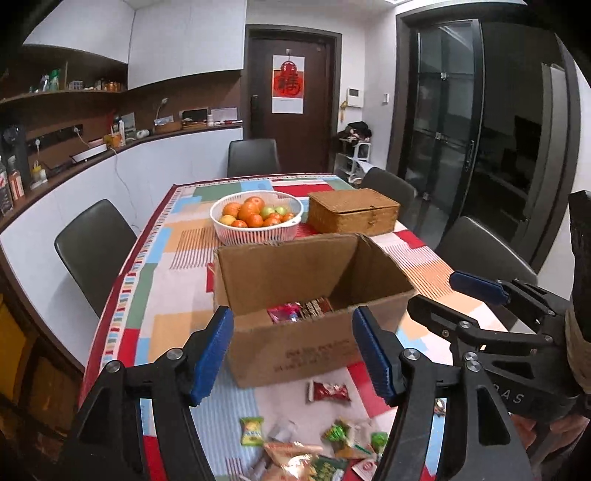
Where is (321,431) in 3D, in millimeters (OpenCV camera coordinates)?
(37, 232, 225)

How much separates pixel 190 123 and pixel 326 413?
207.5 centimetres

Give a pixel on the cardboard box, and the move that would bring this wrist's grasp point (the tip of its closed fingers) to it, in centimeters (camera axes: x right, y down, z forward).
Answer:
[296,296], offset (0.6, 4.1, 25.1)

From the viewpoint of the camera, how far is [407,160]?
5.476 feet

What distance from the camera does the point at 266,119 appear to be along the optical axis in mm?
2015

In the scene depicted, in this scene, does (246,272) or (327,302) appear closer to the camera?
(246,272)

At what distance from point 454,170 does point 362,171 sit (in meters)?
0.902

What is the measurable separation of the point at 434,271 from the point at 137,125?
2.421 metres

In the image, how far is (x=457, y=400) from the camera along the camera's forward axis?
5.4 centimetres

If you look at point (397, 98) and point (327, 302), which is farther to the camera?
point (397, 98)

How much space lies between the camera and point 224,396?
0.854 feet

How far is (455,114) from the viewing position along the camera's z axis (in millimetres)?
1020

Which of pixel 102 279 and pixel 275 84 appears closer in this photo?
pixel 102 279

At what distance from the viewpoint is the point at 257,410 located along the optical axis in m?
0.249

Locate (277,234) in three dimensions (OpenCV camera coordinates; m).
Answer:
(-0.037, -0.040, 0.533)

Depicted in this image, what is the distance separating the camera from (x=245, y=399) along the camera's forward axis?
260 millimetres

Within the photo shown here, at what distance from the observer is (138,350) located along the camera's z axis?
0.973 feet

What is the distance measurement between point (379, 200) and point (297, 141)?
75.36 inches
